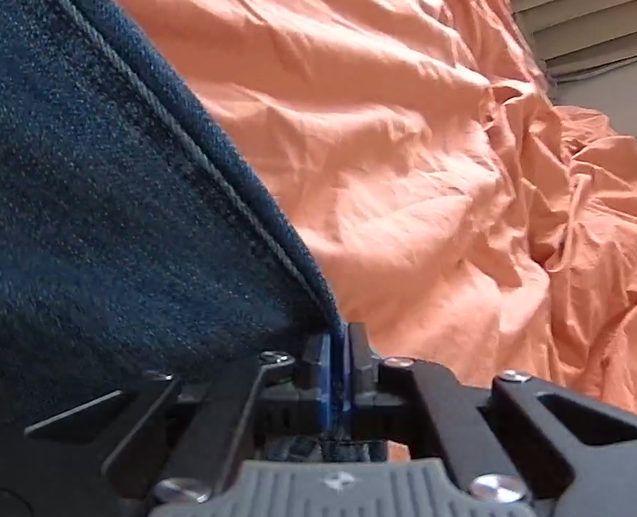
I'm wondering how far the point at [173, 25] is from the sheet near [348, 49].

about 11.4 centimeters

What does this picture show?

A black and grey gripper is pinching the edge of a piece of blue denim above a rumpled orange cloth.

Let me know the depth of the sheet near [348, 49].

about 26.7 centimeters

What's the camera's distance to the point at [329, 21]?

about 27.6 centimeters

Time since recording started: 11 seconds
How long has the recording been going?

11 seconds

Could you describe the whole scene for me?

A gripper with dark jaws reaches in from the bottom of the view and holds the edge of some blue denim, which fills the left side. Behind it lies a wrinkled orange cloth, bunched up towards the right. A bit of pale wall and some beige slats or folds show in the top right corner.

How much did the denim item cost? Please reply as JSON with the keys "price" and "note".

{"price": null, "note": "The photo doesn't show what the denim item cost."}

